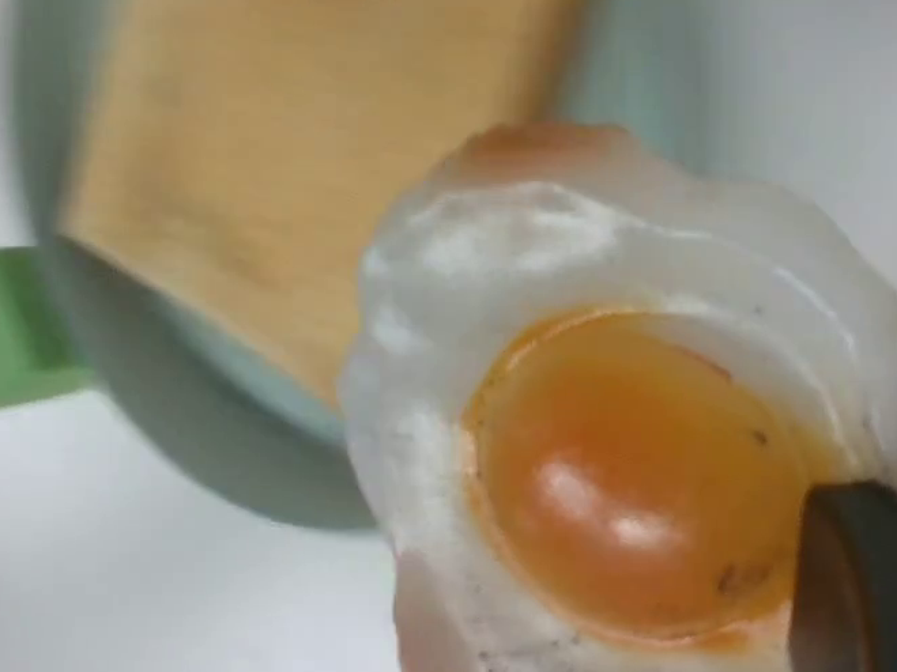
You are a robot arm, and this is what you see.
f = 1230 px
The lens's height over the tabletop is 236 mm.
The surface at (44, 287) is 20 mm above the tabletop.
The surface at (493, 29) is 19 mm above the tabletop.
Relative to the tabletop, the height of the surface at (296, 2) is 18 mm.
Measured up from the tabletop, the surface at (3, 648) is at 0 mm.
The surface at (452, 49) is 19 mm above the tabletop.
